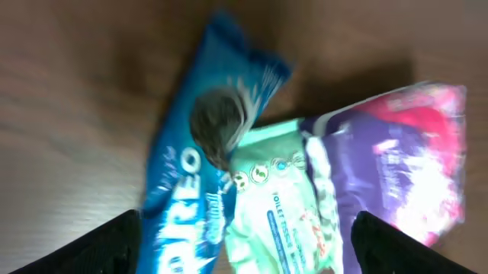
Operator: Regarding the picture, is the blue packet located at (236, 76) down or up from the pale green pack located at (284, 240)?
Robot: up
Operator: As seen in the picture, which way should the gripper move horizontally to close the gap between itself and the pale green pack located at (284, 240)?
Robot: right
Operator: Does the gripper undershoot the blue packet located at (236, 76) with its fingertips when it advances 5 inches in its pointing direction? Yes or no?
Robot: No
